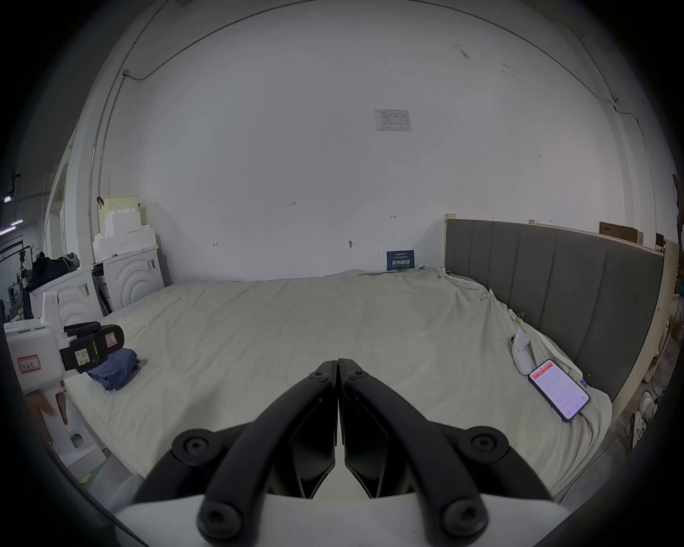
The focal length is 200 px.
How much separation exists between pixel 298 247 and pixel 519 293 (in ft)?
3.812

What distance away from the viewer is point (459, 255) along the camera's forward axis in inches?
35.64

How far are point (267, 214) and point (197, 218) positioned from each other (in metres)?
0.611

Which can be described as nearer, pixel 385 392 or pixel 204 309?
pixel 385 392

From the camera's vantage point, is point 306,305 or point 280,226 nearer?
point 306,305

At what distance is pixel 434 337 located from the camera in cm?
48.6

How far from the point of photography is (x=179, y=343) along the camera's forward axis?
509 millimetres

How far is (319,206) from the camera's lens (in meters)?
1.182

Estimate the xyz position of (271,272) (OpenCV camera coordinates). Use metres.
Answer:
(-0.477, -0.013, 1.305)

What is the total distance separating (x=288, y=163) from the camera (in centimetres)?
111.7

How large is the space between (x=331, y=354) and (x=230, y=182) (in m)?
1.305

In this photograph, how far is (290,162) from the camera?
1115 mm

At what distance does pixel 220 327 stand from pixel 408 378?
0.624 m

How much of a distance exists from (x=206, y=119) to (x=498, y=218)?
2294 millimetres

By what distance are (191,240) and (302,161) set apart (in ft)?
3.418

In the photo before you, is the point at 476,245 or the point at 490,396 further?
the point at 476,245

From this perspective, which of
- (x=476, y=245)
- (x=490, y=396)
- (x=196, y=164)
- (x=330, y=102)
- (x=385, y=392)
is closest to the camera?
(x=385, y=392)

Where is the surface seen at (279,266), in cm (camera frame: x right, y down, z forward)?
(-41.2, -5.0, 129.2)

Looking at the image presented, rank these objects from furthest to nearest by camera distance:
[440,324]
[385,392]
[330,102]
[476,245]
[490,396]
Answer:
1. [330,102]
2. [476,245]
3. [440,324]
4. [490,396]
5. [385,392]

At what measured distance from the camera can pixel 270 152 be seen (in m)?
1.100

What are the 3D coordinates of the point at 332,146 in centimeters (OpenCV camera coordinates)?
(-6.0, -77.6, 107.7)

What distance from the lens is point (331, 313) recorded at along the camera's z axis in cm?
69.9

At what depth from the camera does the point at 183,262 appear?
1.341 meters
